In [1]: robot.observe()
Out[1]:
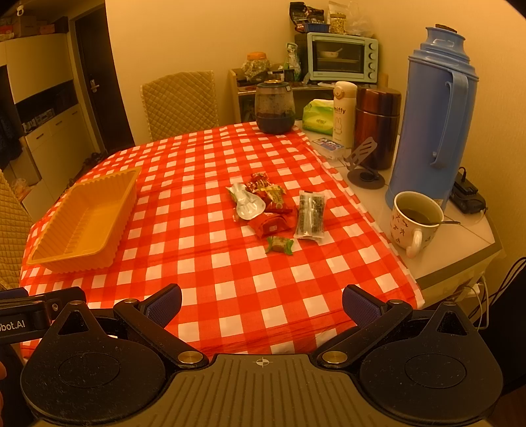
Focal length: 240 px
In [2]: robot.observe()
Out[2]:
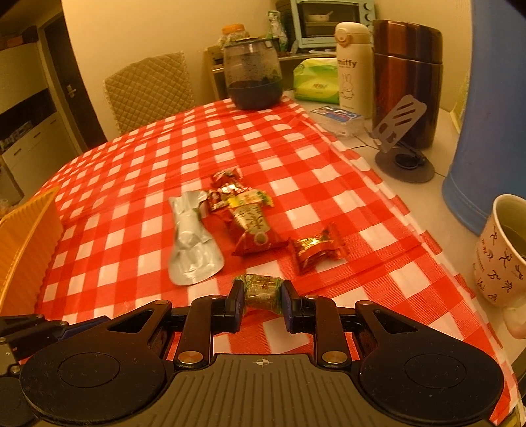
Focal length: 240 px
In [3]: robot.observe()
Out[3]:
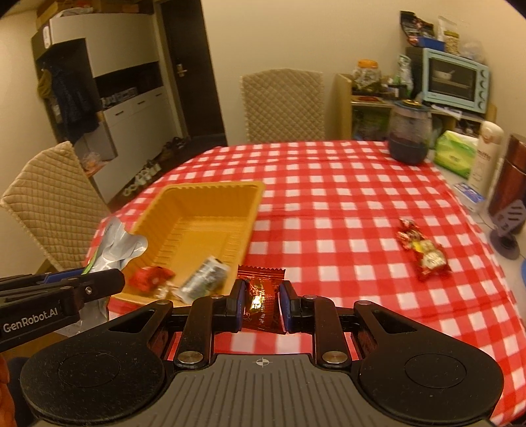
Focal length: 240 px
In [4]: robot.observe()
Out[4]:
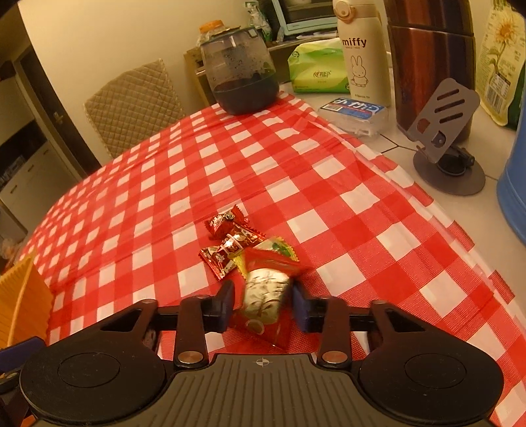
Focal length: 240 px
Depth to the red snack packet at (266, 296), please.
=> Depth: 125 millimeters.
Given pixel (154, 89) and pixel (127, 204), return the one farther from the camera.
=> Pixel (154, 89) is further away.
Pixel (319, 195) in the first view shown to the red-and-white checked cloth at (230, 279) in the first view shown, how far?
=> About 204 millimeters apart.
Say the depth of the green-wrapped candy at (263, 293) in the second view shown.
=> About 128 millimeters from the camera.
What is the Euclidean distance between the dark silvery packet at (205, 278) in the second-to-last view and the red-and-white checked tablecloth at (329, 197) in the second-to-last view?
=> 301 millimeters or so.
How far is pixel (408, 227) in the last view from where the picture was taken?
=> Looks like 176 millimeters.
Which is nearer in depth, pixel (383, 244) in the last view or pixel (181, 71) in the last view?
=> Pixel (383, 244) in the last view is in front.
